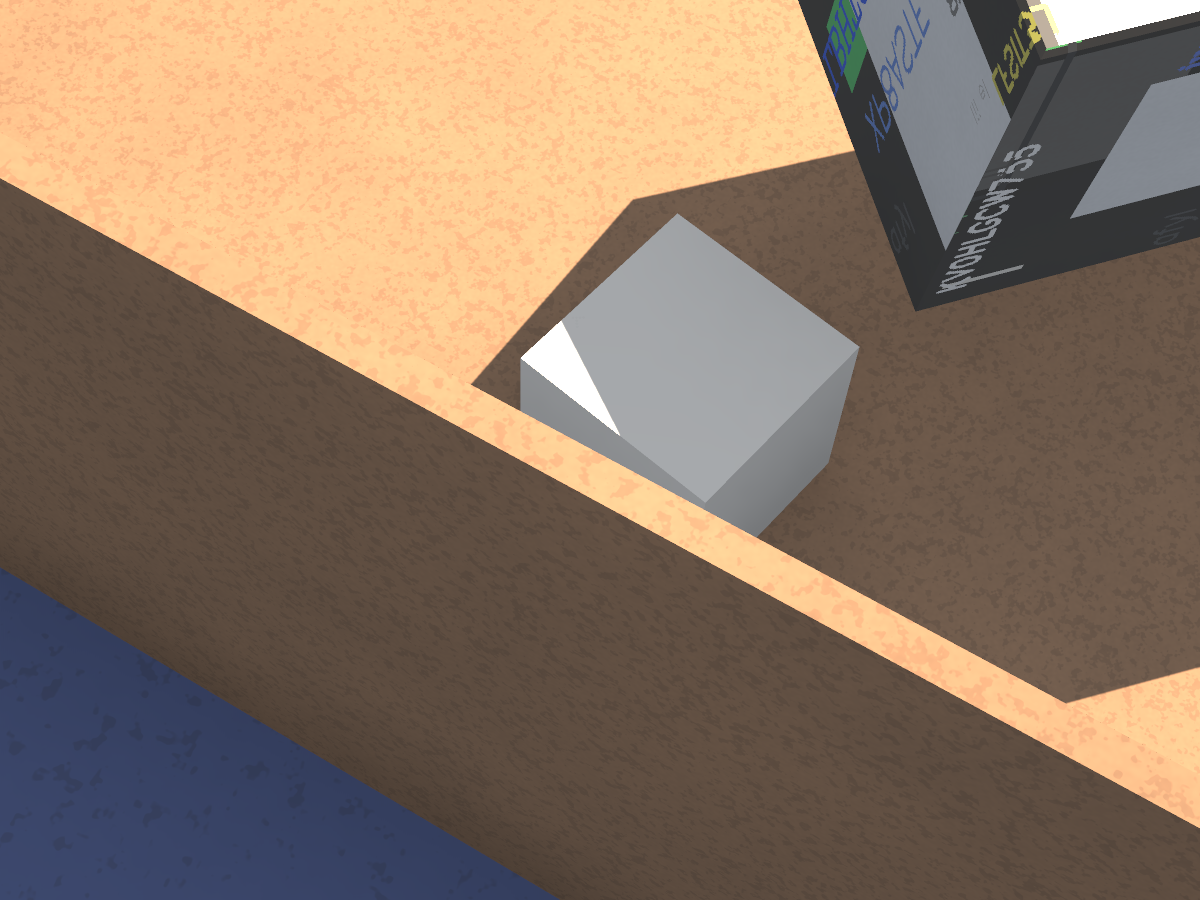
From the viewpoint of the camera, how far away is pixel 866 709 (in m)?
0.195

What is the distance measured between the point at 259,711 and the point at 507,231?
92 millimetres

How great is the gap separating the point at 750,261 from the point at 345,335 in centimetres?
15.7

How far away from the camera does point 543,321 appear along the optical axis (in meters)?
0.339

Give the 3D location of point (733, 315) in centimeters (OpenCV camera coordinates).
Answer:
(1.9, -1.9, 30.1)

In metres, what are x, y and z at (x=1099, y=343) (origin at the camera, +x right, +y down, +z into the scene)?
(0.081, -0.017, 0.341)

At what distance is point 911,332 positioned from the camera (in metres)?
0.341

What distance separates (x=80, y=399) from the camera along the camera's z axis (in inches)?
9.55

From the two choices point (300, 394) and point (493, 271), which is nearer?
point (300, 394)

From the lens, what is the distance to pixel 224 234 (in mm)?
345

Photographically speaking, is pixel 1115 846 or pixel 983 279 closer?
pixel 1115 846

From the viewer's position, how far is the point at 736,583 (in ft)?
0.620

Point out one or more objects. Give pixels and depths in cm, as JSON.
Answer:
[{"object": "cube", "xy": [696, 378], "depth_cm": 29.5}]

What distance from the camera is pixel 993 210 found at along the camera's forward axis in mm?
278

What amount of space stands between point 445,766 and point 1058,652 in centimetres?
9.7

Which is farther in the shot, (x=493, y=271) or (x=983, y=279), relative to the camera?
(x=493, y=271)

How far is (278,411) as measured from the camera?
0.703 feet

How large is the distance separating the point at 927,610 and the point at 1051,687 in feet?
0.070
